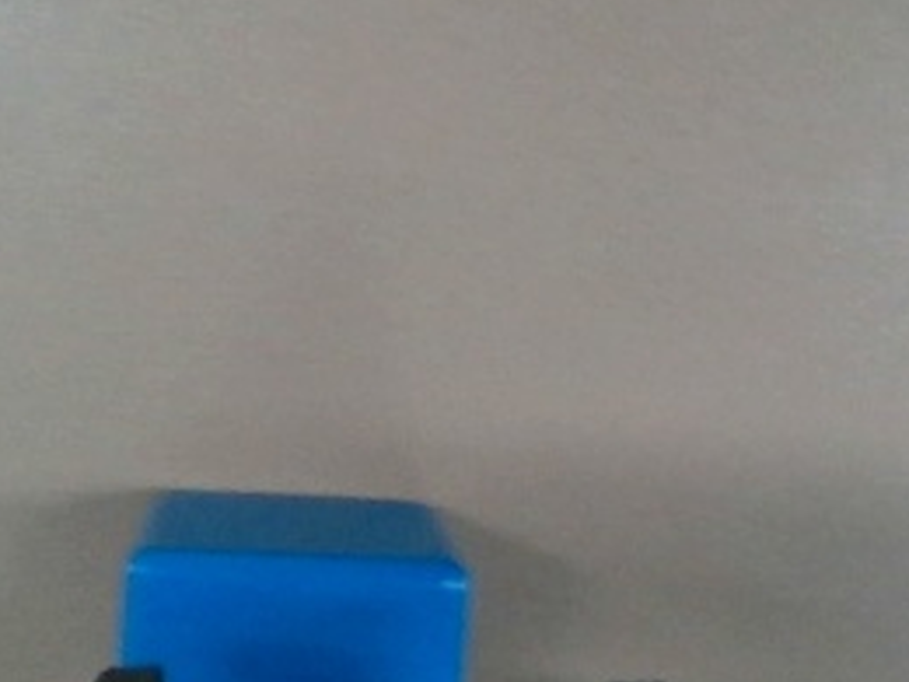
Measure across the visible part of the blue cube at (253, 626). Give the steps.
Actual span ≈ 5.1 cm
Edge pixels: (117, 626), (470, 626)
Apparent span = 470 − 117 = 353 px
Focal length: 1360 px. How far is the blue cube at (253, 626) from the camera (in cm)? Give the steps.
Depth = focal length × actual span / apparent span = 1360 × 5.1 / 353 = 19.6 cm
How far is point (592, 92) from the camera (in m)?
0.249
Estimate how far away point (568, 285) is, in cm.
24.9
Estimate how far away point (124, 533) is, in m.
0.237
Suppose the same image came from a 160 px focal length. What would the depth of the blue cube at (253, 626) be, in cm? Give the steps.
Depth = focal length × actual span / apparent span = 160 × 5.1 / 353 = 2.3 cm
